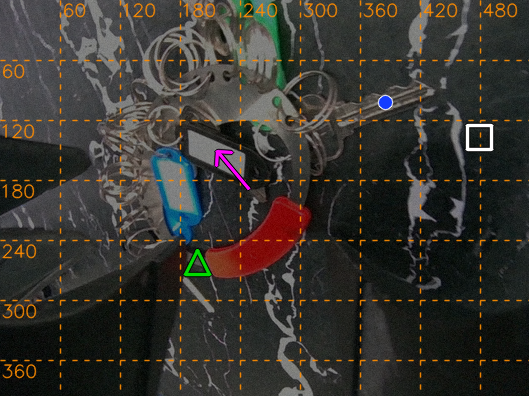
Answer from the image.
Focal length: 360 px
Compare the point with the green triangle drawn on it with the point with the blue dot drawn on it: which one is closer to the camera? point with the blue dot drawn on it
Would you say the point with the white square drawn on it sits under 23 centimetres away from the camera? Yes.
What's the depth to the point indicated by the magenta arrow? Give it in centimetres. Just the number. 15.6
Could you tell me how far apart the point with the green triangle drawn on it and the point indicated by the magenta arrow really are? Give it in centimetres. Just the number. 8.4
